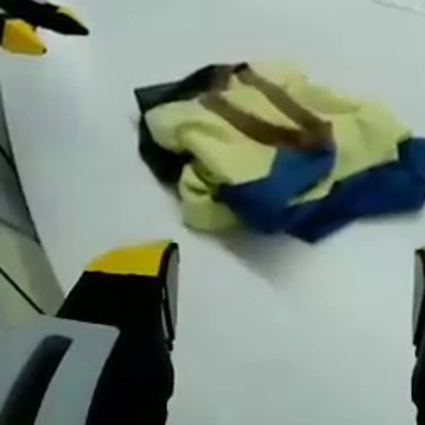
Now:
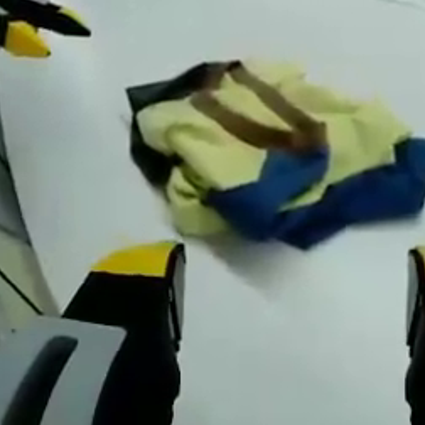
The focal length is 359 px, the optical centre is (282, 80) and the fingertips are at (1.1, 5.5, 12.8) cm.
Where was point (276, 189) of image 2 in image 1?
[285, 184]
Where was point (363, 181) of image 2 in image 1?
[368, 177]
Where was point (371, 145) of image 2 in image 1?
[374, 144]
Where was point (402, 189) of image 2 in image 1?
[405, 186]
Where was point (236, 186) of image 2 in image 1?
[247, 181]
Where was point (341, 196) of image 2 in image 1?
[347, 192]
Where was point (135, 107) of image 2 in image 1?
[144, 107]
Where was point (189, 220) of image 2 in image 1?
[200, 215]
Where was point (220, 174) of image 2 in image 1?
[231, 170]
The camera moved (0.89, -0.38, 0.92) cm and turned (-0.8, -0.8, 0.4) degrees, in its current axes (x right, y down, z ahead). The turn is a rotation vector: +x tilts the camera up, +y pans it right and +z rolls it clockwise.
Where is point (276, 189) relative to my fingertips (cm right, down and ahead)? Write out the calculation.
In image 1: (285, 184)
Lens distortion: small
Corrected for the turn = (285, 184) rotated by (0.8, 0.8, -0.4) degrees = (291, 179)
Disparity in x = 291 - 276 = 15 px
Pixels from centre = 291 - 282 = 9 px
Depth = (focal length * move right - pixels from centre * move ahead) / disparity = (359 * 0.89 - 9 * 0.92) / 15 = (319.51 - 8.28) / 15 = 311.23 / 15 = 20.7 cm
Right of the camera ≈ -0.4 cm
Down from the camera ≈ 6.5 cm
From the fingertips = (right, down, depth) - fingertips = (-0.4, 6.5, 20.7) - (1.1, 5.5, 12.8) = (-1.5, 1.0, 7.9) cm
Between the fingers? no
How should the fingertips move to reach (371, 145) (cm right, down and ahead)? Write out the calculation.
In image 1: (374, 144)
Lens distortion: too large to triangulate
Depth by eye ≈ 26.2 cm
Right of the camera ≈ 6.7 cm
Down from the camera ≈ 5.0 cm
From the fingertips = (right, down, depth) - fingertips = (6.7, 5.0, 26.2) - (1.1, 5.5, 12.8) = (5.6, -0.5, 13.4) cm
Between the fingers? no
